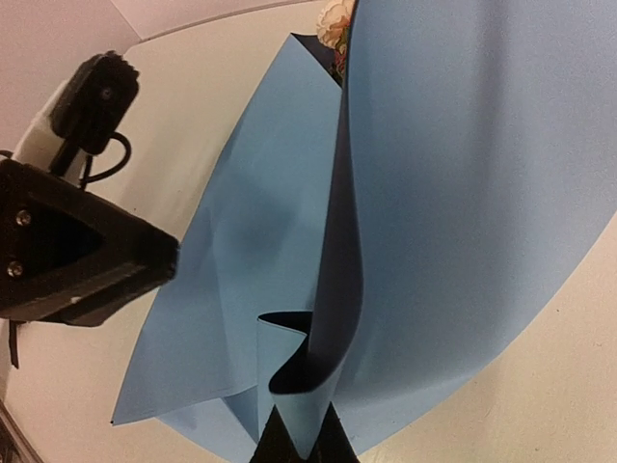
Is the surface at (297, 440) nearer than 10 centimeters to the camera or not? yes
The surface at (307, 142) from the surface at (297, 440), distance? 25.8 centimeters
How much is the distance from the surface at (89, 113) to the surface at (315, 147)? 18.8 centimeters
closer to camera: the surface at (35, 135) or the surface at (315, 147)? the surface at (35, 135)
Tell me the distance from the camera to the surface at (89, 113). 14.6 centimeters
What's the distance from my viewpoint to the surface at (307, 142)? 29.0 centimeters
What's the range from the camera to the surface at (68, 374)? 27.7 centimeters
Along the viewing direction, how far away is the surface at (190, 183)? 32.2 centimeters
